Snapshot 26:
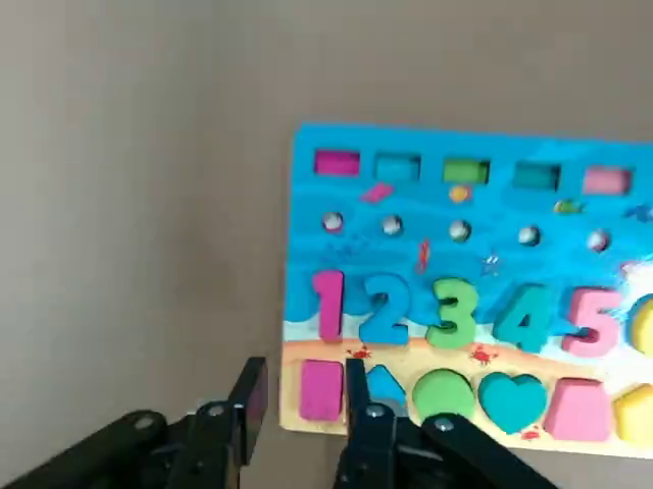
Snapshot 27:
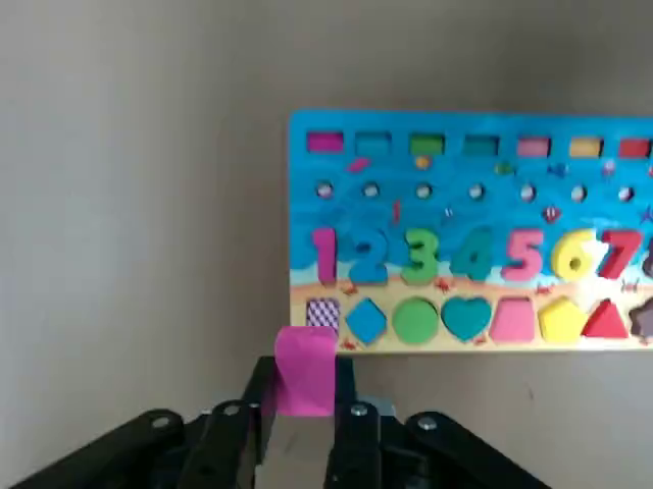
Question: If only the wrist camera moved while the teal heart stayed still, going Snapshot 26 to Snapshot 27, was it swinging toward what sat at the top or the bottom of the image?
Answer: the bottom

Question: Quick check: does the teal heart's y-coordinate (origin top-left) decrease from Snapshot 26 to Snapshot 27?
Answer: yes

